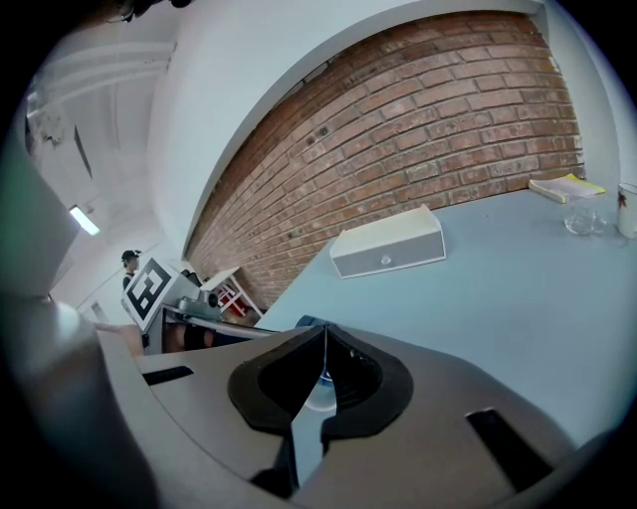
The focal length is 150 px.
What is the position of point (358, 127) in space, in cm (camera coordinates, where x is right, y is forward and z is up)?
(12.0, 43.8, 44.7)

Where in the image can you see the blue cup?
[302, 322]

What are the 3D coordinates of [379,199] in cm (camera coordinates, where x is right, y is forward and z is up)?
(21.2, 54.6, 20.8)

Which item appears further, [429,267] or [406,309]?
[429,267]

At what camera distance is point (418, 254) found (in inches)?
10.54

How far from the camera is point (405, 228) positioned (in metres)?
0.291

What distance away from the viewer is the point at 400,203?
517 mm

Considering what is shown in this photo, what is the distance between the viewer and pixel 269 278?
4.171 feet

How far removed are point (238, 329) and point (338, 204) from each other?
607 millimetres

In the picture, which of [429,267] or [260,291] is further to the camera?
[260,291]

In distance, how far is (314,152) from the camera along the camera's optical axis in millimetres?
556

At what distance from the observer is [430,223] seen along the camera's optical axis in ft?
0.815

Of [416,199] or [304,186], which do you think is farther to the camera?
[304,186]

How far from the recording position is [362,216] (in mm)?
615

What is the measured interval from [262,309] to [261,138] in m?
1.803

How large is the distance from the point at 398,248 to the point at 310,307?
23.3 centimetres

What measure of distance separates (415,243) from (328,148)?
49.8 cm

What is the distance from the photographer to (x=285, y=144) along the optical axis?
0.585 meters
